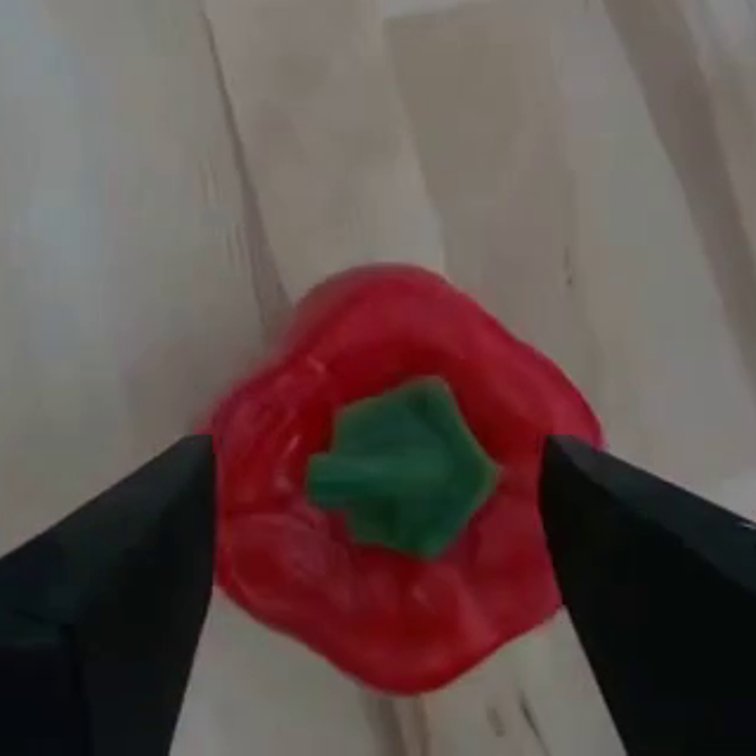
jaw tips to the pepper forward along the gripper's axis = 1.9 centimeters
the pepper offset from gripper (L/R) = right 0.2 centimeters
